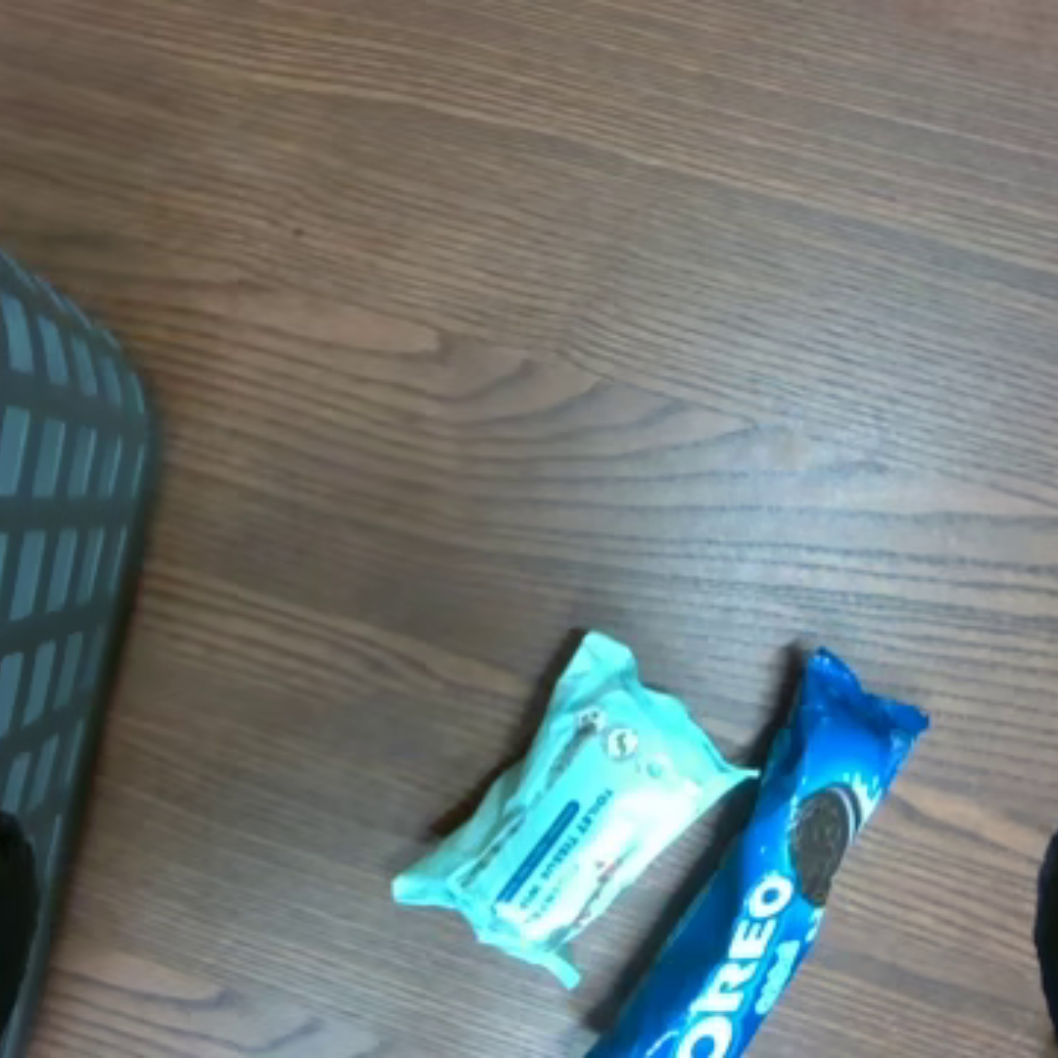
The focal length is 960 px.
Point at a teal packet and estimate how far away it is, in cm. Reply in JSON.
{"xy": [621, 777], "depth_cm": 35.7}
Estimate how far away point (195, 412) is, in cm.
39.5
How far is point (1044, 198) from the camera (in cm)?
38.2
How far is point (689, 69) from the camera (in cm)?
38.7
